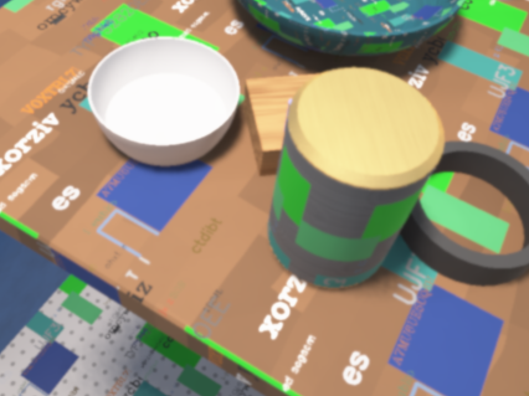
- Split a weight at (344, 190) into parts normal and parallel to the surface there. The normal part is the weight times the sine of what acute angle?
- 0°
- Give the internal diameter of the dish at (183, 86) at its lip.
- 95 mm
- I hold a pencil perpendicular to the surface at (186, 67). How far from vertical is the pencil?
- 71°
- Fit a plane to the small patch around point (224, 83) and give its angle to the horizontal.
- 75°
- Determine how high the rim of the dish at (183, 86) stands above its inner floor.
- 28 mm
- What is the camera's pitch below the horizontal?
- 56°
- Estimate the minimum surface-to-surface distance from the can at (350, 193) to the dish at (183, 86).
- 52 mm
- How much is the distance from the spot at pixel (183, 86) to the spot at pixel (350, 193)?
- 200 mm
